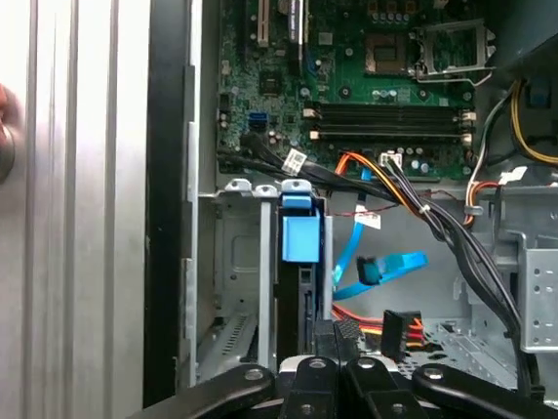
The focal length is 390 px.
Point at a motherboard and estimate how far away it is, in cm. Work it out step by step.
Pixel: (356, 50)
Edges: (221, 60), (487, 66)
Span in the image = √((487 − 221)² + (66 − 60)²) = 266 px
Real span ≈ 24.6 cm
Depth = focal length × real span / span in the image = 390 × 24.6 / 266 = 36.1 cm
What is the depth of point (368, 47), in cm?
37.0
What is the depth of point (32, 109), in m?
0.38
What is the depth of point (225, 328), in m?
0.33
